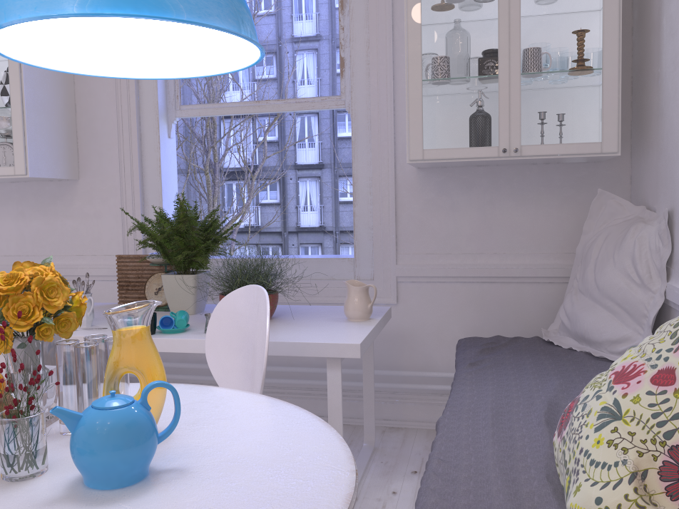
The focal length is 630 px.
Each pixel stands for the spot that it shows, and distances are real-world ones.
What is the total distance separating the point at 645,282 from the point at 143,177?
2440mm

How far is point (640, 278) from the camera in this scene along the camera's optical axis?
228 cm

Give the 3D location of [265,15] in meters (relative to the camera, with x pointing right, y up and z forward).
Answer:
(-0.38, 1.23, 3.23)

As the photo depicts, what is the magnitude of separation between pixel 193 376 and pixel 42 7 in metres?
2.41

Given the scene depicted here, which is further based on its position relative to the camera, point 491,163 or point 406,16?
point 491,163

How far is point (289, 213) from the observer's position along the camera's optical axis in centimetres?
662

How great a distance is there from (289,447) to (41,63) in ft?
3.44

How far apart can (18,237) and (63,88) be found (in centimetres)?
87

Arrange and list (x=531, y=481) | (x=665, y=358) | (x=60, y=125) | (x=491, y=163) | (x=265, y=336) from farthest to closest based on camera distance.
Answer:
(x=60, y=125)
(x=491, y=163)
(x=265, y=336)
(x=531, y=481)
(x=665, y=358)

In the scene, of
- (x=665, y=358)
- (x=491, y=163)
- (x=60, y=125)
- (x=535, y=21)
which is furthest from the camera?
(x=60, y=125)

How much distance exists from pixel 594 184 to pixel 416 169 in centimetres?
80

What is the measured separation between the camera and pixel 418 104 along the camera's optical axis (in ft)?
8.43

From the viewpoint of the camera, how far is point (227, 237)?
2775 mm

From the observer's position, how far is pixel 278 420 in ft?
4.34

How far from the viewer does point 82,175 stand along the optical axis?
3.37 metres

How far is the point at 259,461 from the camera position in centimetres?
111

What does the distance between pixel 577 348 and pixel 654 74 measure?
3.56ft

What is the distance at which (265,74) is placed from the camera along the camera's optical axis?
10.7ft

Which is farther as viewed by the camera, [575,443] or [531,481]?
[531,481]

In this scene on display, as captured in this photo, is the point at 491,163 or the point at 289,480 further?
the point at 491,163

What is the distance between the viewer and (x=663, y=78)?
2282mm

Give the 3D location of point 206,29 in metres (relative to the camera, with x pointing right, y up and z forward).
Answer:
(-0.33, 0.56, 1.57)

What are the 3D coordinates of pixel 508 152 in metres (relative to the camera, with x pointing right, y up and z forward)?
(0.67, 0.40, 2.51)
